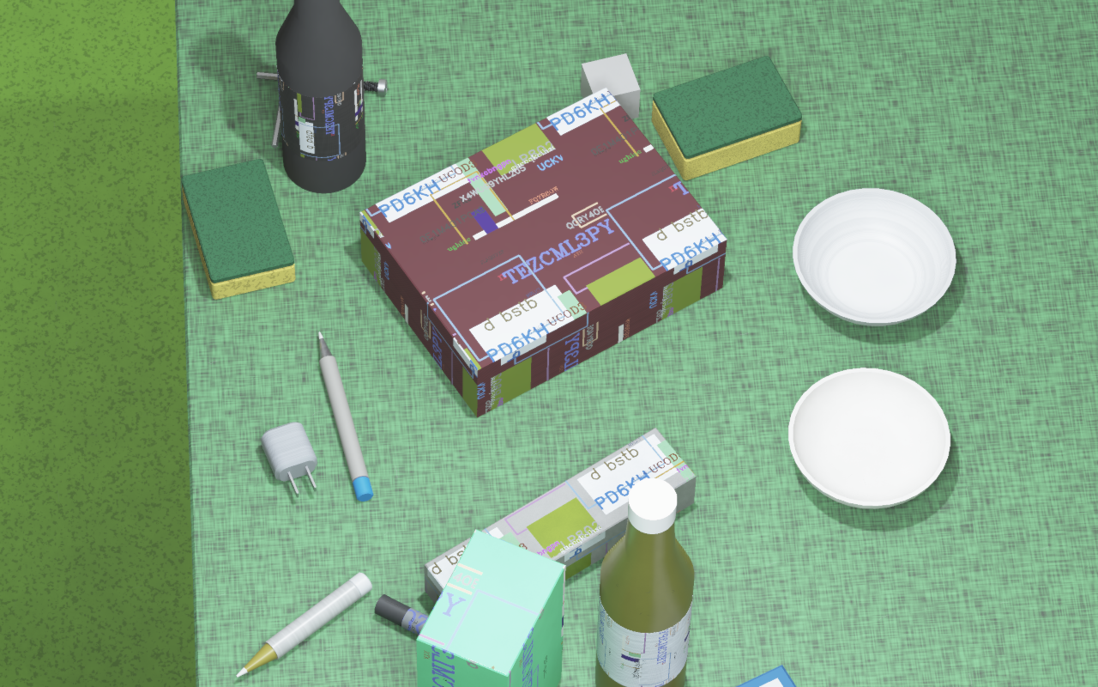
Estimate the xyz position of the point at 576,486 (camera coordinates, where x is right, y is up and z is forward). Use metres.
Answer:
(0.019, -0.096, 2.771)

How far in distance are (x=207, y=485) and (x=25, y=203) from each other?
118.3 centimetres

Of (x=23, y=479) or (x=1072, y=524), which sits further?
(x=23, y=479)

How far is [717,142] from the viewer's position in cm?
293.4

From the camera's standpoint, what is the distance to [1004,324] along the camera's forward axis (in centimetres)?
289.3

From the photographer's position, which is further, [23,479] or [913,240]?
[23,479]

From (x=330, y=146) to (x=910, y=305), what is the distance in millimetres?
423

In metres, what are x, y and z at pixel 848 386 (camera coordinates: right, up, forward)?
(0.207, -0.029, 2.840)

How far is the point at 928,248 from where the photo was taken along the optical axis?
114.53 inches

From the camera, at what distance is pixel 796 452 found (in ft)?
9.201

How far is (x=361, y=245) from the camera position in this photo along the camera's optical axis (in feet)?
9.496

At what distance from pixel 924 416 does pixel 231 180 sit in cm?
51.9

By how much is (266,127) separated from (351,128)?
105 mm

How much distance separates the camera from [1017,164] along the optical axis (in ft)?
9.738

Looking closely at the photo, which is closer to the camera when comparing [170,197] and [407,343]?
[407,343]

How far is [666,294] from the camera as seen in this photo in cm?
286.4

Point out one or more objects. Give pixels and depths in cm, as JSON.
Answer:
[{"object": "bottle", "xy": [645, 597], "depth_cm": 259.3}, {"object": "cube", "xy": [613, 80], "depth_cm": 296.2}]

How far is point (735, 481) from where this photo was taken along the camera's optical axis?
2818 mm
